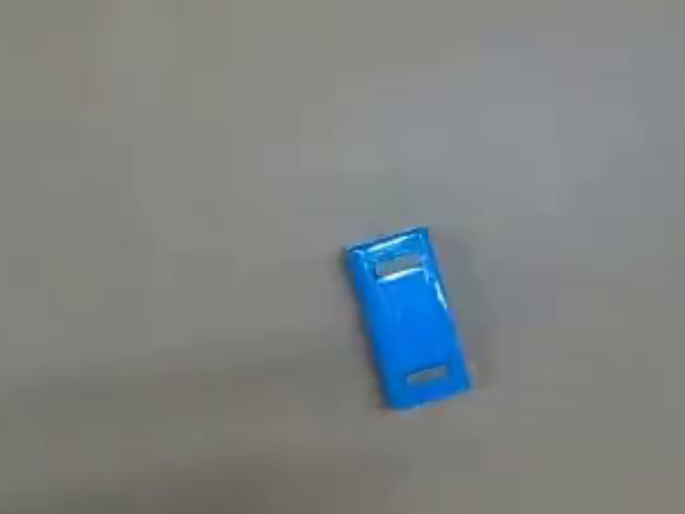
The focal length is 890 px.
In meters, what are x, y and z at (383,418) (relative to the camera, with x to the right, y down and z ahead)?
(0.027, 0.109, 0.592)

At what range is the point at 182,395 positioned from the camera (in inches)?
23.25

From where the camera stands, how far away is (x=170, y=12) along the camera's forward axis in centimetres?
58.9

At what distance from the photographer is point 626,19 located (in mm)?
591

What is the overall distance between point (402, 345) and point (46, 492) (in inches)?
10.25

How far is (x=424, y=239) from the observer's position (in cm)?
56.4

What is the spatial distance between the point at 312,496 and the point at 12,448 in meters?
0.20

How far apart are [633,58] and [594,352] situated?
0.20m

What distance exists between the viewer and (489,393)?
1.942ft

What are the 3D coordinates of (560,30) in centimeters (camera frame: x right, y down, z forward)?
(14.3, -14.8, 59.1)

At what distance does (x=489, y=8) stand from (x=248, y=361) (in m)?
0.28

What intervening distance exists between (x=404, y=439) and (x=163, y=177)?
0.24m

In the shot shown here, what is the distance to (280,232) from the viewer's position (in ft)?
1.94

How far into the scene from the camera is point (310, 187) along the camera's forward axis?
590mm

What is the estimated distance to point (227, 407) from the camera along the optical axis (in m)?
0.59

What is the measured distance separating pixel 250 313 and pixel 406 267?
110 millimetres

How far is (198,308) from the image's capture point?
23.24 inches

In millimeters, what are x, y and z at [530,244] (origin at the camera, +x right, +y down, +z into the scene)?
(125, -8, 591)
